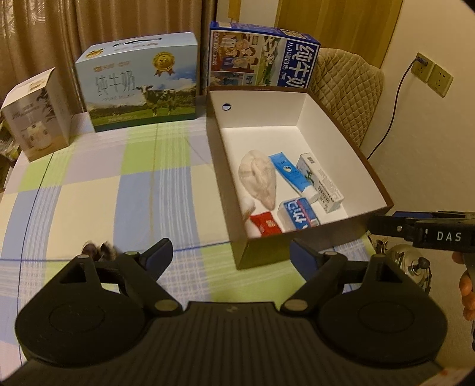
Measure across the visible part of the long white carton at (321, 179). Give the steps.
True size ≈ 3.7 cm
Edges: (312, 186), (328, 175)
Size in pixels = √((328 − 312)² + (186 − 175)²) = 19 px
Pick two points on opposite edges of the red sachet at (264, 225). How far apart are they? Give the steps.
True size ≈ 3.1 cm
Edges: (258, 229), (274, 219)
Size in pixels = √((274 − 258)² + (229 − 219)²) = 19 px
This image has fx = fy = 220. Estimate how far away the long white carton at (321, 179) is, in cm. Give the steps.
Depth = focal length × true size / size in pixels = 220 × 3.7 / 19 = 42.8 cm
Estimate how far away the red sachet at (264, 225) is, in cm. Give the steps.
Depth = focal length × true size / size in pixels = 220 × 3.1 / 19 = 35.9 cm
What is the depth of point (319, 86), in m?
0.617
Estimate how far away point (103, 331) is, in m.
0.043
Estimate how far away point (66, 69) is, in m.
0.953
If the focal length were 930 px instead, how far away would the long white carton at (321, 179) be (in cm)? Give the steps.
Depth = focal length × true size / size in pixels = 930 × 3.7 / 19 = 181.1 cm
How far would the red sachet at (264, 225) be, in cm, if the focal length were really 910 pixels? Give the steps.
Depth = focal length × true size / size in pixels = 910 × 3.1 / 19 = 148.5 cm
